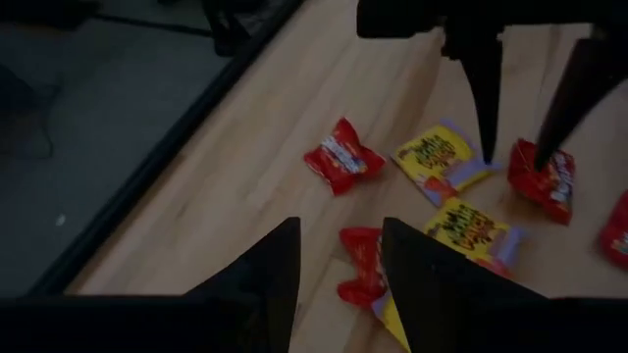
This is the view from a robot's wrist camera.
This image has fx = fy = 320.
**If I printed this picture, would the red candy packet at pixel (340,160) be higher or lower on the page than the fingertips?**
Higher

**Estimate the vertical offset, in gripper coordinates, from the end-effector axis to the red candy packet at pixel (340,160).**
Down by 4.3 centimetres

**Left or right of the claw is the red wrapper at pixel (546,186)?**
Right

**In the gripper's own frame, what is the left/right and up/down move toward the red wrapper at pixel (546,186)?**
Right by 19.1 centimetres, then down by 4.5 centimetres

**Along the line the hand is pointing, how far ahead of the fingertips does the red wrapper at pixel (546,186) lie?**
16.2 centimetres

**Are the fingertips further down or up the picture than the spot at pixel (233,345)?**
Up

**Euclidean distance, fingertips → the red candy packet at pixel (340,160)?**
23.9 centimetres

